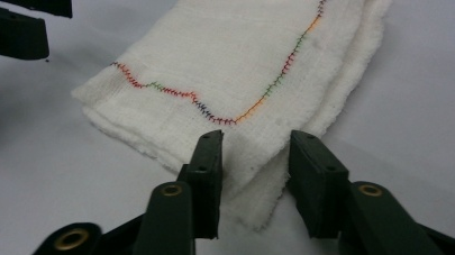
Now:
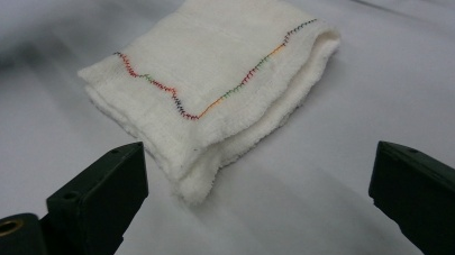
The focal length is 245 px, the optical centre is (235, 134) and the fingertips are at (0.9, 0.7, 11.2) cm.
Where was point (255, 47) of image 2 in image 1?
[286, 26]
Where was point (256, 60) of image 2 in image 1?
[292, 41]
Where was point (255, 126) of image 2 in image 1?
[316, 115]
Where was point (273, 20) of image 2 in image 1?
out of view
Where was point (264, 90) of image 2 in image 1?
[315, 72]
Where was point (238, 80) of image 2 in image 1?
[277, 70]
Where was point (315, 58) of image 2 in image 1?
[367, 22]
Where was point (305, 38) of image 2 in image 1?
[348, 1]
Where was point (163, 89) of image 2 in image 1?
[179, 95]
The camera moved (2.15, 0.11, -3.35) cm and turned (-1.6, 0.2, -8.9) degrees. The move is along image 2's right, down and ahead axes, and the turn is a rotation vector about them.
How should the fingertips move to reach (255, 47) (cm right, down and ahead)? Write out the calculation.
Match in image 1: (286, 26)
Lens distortion: small
Corrected for the turn = (286, 26) rotated by (1.6, -0.2, 8.9) degrees = (303, 27)
Shift in x = 303 - 255 = 48 px
Pixels from centre = 303 - 235 = 68 px
Depth = (focal length * move right - pixels from centre * move ahead) / shift = (245 * 2.15 - 68 * (-3.35)) / 48 = (526.75 - (-227.8)) / 48 = 754.55 / 48 = 15.7 cm
Right of the camera = (x - centre x) * depth / focal length = (255 - 235) * 15.7 / 245 = 1.3 cm
Down from the camera = (y - centre y) * depth / focal length = (47 - 134) * 15.7 / 245 = -5.6 cm
Offset = (right, down, depth) - fingertips = (1.3, -5.6, 15.7) - (0.9, 0.7, 11.2) = (0.4, -6.3, 4.5) cm
Would the fingertips close on that exact spot? no
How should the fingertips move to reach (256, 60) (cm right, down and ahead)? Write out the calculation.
Match in image 1: (292, 41)
Lens distortion: small
Corrected for the turn = (292, 41) rotated by (1.6, -0.2, 8.9) degrees = (306, 43)
Shift in x = 306 - 256 = 50 px
Pixels from centre = 306 - 235 = 71 px
Depth = (focal length * move right - pixels from centre * move ahead) / shift = (245 * 2.15 - 71 * (-3.35)) / 50 = (526.75 - (-237.85)) / 50 = 764.6 / 50 = 15.3 cm
Right of the camera = (x - centre x) * depth / focal length = (256 - 235) * 15.3 / 245 = 1.3 cm
Down from the camera = (y - centre y) * depth / focal length = (60 - 134) * 15.3 / 245 = -4.6 cm
Offset = (right, down, depth) - fingertips = (1.3, -4.6, 15.3) - (0.9, 0.7, 11.2) = (0.4, -5.3, 4.1) cm
Would the fingertips close on that exact spot? no
